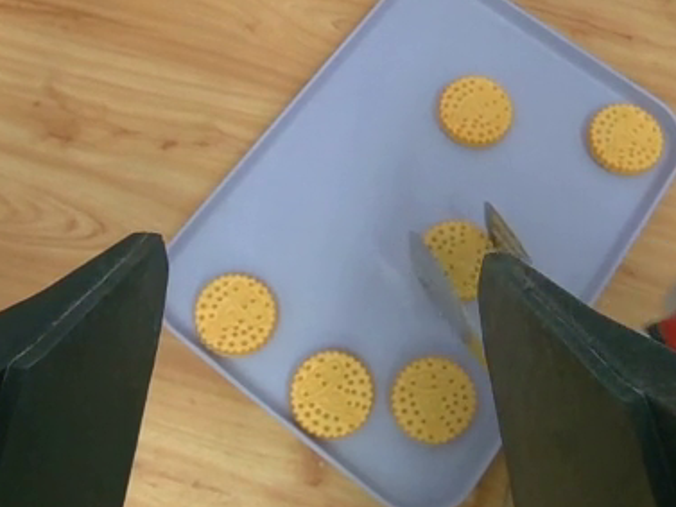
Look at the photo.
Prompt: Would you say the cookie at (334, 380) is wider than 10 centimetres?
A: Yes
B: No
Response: B

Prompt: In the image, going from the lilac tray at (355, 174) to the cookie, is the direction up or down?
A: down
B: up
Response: A

